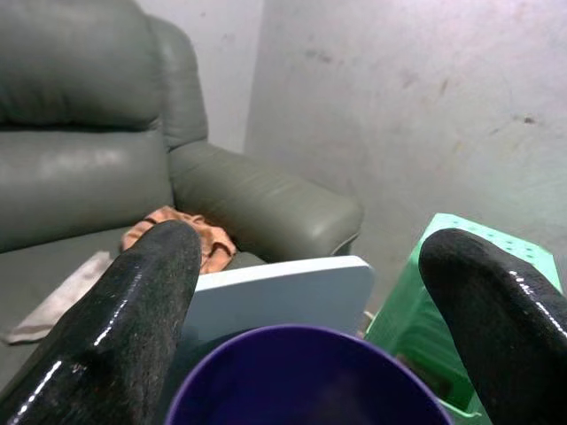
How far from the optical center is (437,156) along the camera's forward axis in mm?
1007

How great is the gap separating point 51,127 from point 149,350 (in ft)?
3.182

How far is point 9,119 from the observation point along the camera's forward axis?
80.4 centimetres

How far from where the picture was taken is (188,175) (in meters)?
0.980

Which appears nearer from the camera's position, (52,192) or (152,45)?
(52,192)

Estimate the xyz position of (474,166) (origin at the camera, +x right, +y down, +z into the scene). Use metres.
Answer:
(0.493, -0.123, 0.946)

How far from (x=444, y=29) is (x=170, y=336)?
3.619 ft

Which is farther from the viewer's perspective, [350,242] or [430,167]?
[430,167]

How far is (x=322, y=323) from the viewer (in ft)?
1.765

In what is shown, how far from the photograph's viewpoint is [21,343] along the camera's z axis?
556mm

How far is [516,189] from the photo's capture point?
0.893 meters

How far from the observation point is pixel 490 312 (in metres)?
0.073

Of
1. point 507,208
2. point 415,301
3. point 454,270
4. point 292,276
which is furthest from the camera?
point 507,208

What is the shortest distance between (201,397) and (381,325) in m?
0.533

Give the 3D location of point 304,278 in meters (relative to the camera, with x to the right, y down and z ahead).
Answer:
(0.023, 0.088, 0.484)

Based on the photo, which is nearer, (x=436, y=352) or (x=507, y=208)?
(x=436, y=352)

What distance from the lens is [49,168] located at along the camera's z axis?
0.819 metres

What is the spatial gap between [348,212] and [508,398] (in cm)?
79.2

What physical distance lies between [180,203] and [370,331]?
0.591 m

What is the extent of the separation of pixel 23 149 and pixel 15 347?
1.561 feet

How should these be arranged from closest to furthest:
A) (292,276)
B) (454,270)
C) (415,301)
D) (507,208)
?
(454,270) < (292,276) < (415,301) < (507,208)

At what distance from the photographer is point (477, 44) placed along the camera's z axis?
0.903m

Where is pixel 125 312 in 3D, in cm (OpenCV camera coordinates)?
(-2.7, 1.7, 6.1)
